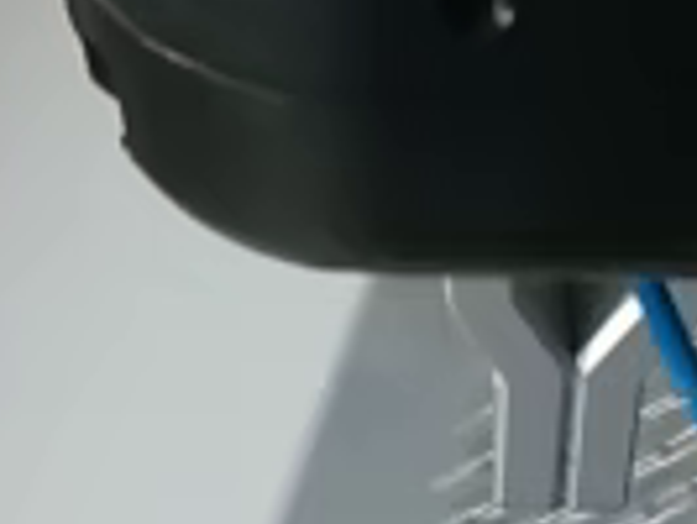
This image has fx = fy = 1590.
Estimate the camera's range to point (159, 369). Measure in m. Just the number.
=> 1.46
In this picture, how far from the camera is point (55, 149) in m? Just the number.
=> 1.71
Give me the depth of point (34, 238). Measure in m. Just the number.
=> 1.63
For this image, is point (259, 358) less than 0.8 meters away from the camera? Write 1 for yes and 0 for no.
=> 0
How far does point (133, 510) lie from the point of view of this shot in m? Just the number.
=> 1.36
